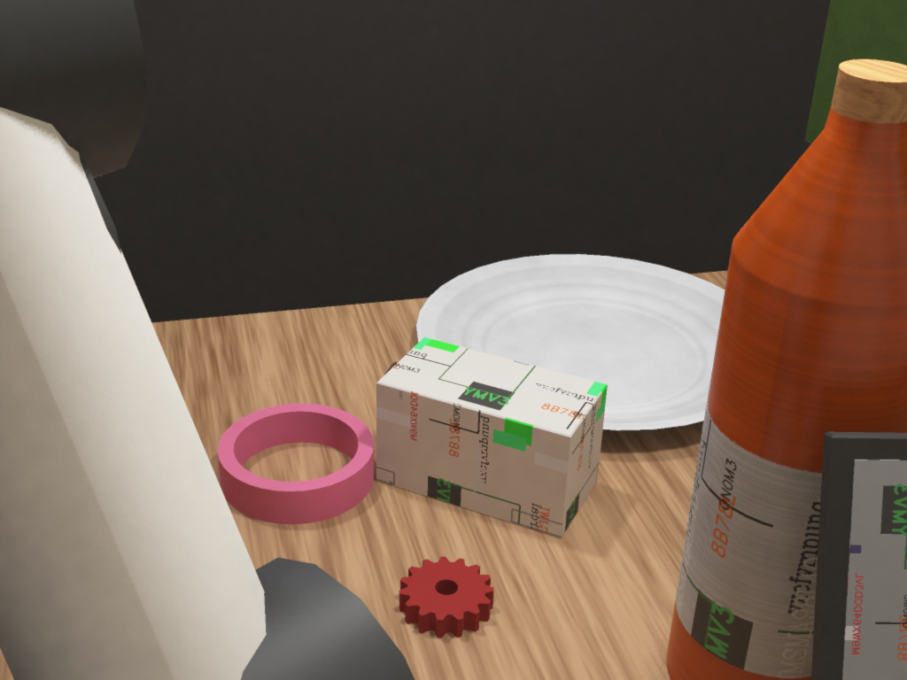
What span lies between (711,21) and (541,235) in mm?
282

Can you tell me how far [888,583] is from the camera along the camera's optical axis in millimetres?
438

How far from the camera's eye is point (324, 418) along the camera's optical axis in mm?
753

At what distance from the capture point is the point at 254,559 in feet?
2.175

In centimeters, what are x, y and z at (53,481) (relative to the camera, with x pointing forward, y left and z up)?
(26.0, 8.9, -3.1)

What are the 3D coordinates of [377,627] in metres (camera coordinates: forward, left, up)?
(0.295, 0.019, -0.072)

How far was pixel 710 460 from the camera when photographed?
521mm

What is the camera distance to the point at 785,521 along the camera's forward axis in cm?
50.0

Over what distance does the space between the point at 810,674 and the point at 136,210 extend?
0.826 metres

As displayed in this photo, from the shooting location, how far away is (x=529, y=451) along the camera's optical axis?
669 millimetres

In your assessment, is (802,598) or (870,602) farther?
(802,598)

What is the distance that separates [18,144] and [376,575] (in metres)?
0.429

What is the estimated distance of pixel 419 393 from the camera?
2.250 ft

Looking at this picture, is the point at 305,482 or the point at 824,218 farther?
the point at 305,482

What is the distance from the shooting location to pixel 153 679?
26.4 centimetres

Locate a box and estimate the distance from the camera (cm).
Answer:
[490,434], 67.5 cm

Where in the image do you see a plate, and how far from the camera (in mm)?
(592,328), 904 mm

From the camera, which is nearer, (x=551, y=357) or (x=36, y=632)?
(x=36, y=632)

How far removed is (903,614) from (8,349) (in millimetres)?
337
